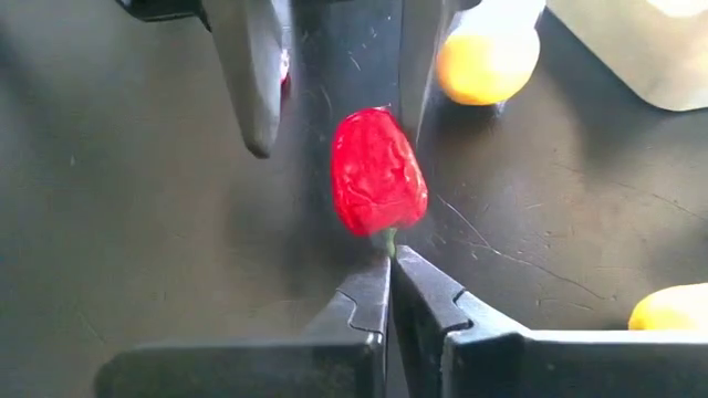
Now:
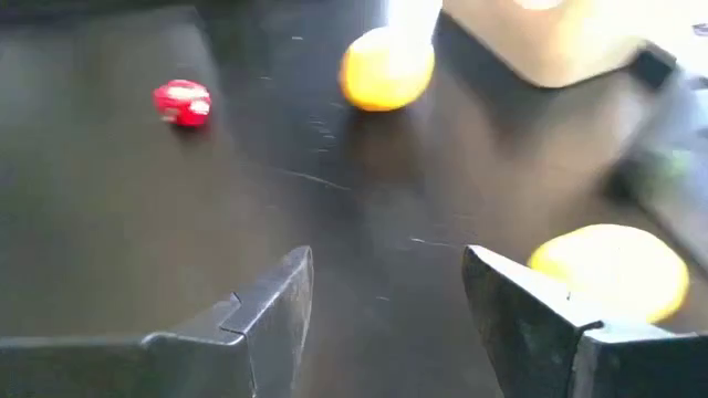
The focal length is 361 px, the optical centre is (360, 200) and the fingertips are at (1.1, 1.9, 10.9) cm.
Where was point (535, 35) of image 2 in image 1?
[661, 46]
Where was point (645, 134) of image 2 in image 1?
out of view
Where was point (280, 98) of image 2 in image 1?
[364, 77]
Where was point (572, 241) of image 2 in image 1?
[692, 293]
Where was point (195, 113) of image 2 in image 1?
[276, 74]
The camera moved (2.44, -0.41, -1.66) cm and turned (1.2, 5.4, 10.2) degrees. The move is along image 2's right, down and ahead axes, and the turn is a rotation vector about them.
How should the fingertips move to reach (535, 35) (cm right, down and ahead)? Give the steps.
Match in image 1: (661, 46)
Lens distortion: small
Corrected for the turn = (661, 46) rotated by (-1.2, -5.4, -10.2) degrees = (577, 20)
Disparity in x = 577 - 535 = 42 px
Pixels from centre = 577 - 360 = 217 px
Depth = (focal length * move right - pixels from centre * move ahead) / disparity = (361 * 2.44 - 217 * (-1.66)) / 42 = (880.84 - (-360.22)) / 42 = 1241.06 / 42 = 29.5 cm
Right of the camera ≈ 14.6 cm
Down from the camera ≈ -13.6 cm
From the fingertips = (right, down, depth) - fingertips = (14.6, -13.6, 29.5) - (1.1, 1.9, 10.9) = (13.5, -15.5, 18.6) cm
Between the fingers? no
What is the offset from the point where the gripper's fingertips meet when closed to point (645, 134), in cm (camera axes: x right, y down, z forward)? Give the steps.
Match in image 1: out of view, so can't triangulate
Depth ≈ 23.7 cm
Right of the camera ≈ 19.0 cm
Down from the camera ≈ -4.4 cm
From the fingertips = (right, down, depth) - fingertips = (19.0, -4.4, 23.7) - (1.1, 1.9, 10.9) = (17.9, -6.3, 12.8) cm
Between the fingers? no
